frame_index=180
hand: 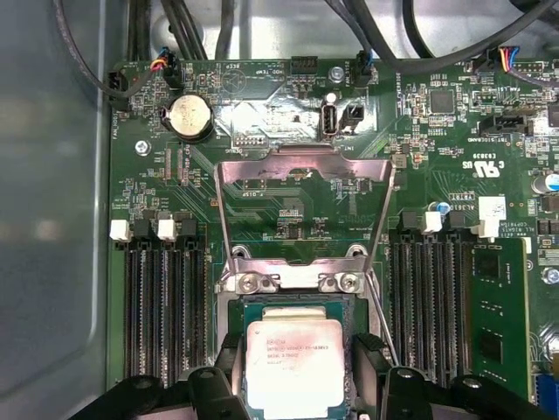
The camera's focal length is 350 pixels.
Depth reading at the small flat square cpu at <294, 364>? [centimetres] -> 15.3 centimetres
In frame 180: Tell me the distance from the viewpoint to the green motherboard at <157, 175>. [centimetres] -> 16.7 centimetres
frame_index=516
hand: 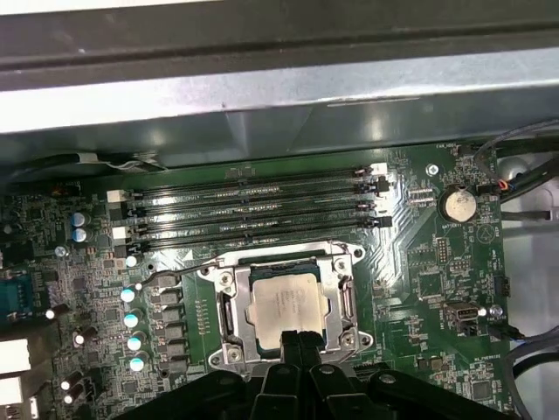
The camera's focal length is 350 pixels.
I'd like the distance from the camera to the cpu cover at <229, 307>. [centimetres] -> 20.7 centimetres
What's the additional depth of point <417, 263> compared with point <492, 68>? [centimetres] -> 15.5 centimetres
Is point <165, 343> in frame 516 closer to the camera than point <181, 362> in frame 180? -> no
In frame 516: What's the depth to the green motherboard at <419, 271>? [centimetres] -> 21.8 centimetres
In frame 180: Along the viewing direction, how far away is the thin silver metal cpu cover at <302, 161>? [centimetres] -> 16.7 centimetres
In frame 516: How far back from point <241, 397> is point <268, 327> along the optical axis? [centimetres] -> 10.1 centimetres
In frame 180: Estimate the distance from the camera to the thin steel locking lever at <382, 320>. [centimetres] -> 16.1 centimetres
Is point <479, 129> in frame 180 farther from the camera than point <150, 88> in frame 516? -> yes
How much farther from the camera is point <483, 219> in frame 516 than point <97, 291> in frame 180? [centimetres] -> 6.3 centimetres
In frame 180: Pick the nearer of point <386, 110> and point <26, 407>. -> point <26, 407>
